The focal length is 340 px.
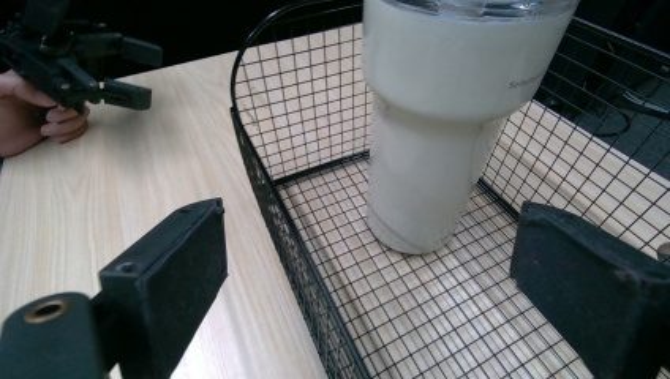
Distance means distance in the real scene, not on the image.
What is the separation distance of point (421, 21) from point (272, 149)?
0.264 m

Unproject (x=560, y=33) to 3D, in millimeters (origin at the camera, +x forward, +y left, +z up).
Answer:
(153, -101, 70)

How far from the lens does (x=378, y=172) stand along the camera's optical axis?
0.781ft

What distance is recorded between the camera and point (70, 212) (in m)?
0.322

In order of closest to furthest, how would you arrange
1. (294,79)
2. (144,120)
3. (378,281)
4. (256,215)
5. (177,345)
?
(177,345), (378,281), (256,215), (144,120), (294,79)

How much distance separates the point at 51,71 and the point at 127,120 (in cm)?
12.2

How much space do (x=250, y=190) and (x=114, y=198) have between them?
0.433 ft

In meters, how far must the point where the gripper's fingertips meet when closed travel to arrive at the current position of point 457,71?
0.084

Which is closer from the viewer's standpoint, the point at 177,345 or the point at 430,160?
the point at 177,345

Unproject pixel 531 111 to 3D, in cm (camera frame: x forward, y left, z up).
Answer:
(42.9, -24.8, 9.8)

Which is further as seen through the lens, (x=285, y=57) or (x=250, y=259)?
(x=285, y=57)

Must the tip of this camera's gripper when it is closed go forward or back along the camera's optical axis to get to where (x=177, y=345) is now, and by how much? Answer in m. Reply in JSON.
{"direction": "back", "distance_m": 0.041}

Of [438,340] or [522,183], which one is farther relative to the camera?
[522,183]

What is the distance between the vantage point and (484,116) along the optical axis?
6.57 inches

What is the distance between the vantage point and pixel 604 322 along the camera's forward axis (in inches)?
2.56

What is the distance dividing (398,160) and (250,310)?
0.512 ft

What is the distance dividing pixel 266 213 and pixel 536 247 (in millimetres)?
215

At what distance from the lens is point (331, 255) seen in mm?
290

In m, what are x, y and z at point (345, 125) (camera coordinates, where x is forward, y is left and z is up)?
(0.413, -0.013, 0.076)

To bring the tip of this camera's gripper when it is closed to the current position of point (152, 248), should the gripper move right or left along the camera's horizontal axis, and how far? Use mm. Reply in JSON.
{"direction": "left", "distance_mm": 45}

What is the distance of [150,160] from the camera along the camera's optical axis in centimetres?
37.2

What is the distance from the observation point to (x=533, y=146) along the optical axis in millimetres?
382

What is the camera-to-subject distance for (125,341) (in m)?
0.062

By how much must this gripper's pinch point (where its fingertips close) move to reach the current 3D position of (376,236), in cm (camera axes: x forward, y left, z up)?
(17.6, -2.7, -3.3)

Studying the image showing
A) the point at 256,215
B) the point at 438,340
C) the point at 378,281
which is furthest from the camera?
the point at 256,215

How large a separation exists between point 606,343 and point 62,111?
467mm

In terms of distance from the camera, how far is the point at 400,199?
23.6 centimetres
